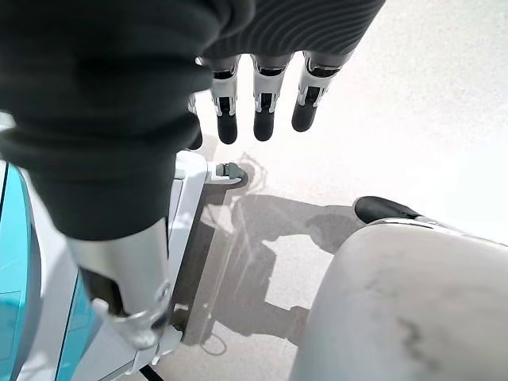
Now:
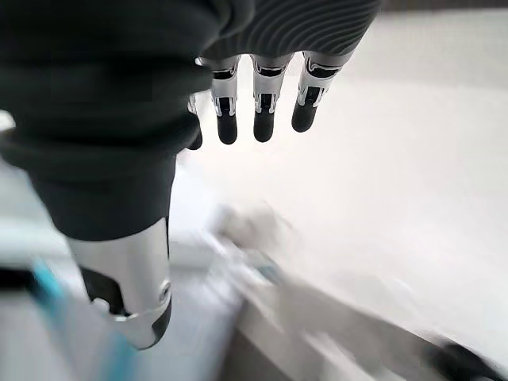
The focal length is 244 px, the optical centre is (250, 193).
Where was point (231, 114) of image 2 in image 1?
on the gripper
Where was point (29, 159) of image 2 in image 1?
on the gripper
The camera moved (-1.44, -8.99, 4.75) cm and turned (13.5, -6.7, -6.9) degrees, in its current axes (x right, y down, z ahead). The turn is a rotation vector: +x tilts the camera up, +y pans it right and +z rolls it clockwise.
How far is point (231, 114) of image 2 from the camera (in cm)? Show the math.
Match in image 1: it moves with the camera, so can't triangulate
Depth by eye ≈ 15.1 cm
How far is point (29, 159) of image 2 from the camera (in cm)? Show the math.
Match in image 1: it moves with the camera, so can't triangulate
Depth by eye ≈ 4.6 cm
